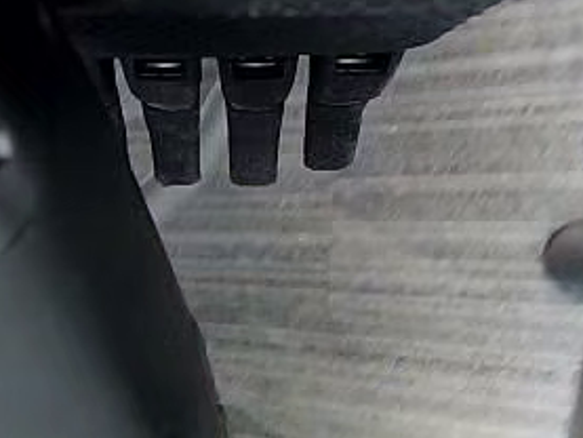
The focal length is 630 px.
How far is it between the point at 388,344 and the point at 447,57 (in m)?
0.28

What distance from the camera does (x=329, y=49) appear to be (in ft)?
0.33

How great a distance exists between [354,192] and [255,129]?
20.16 inches

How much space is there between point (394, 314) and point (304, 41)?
0.57 metres

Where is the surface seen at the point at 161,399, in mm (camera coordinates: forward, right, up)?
(68, -14, -20)

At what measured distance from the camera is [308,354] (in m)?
0.67

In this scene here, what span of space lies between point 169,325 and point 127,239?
0.042 ft

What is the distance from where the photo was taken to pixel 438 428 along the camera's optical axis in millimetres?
623

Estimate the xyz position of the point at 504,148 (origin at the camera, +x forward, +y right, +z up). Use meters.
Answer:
(0.622, 0.194, 0.065)

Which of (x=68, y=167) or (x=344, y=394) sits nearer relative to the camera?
(x=68, y=167)

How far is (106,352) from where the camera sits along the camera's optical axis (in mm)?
61

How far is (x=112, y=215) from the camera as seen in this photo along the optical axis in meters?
0.06

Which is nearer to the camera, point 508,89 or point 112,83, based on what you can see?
point 112,83

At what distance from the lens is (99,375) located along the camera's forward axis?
6.0 cm

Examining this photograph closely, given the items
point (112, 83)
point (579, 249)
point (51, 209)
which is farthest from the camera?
point (579, 249)

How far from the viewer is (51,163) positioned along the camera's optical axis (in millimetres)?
54

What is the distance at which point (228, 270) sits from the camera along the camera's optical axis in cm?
70.8

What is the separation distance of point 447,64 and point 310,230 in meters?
0.21

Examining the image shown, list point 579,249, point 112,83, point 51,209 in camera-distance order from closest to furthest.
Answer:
point 51,209 → point 112,83 → point 579,249

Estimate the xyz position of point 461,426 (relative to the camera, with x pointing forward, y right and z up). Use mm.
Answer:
(616, 156, -194)

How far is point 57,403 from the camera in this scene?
0.189 ft

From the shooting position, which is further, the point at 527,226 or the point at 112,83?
the point at 527,226

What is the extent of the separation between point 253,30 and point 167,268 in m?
0.04
